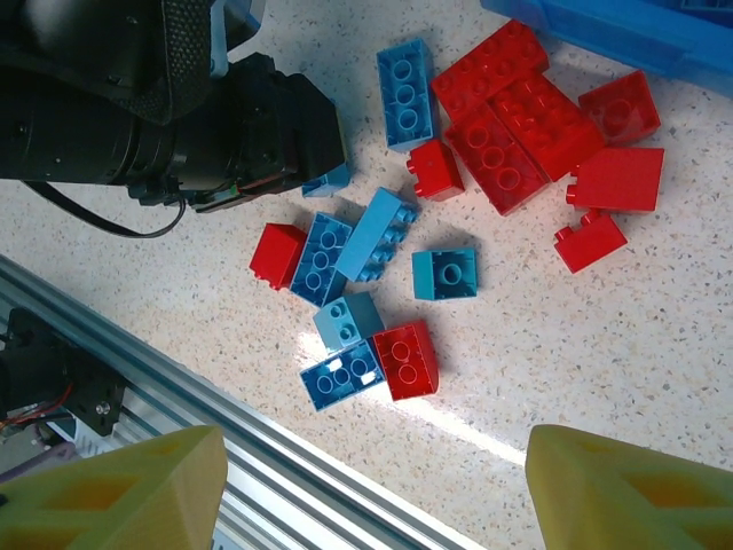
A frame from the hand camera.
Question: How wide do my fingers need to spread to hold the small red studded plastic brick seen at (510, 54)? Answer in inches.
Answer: It measures about 1.2 inches.

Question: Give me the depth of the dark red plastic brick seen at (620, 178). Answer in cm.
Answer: It's 23.1 centimeters away.

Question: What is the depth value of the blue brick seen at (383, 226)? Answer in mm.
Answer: Close to 290 millimeters.

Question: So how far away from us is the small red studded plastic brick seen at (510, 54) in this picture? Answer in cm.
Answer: That's 26.1 centimeters.

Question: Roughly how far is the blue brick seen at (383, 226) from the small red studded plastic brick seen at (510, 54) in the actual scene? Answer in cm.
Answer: Close to 12.6 centimeters.

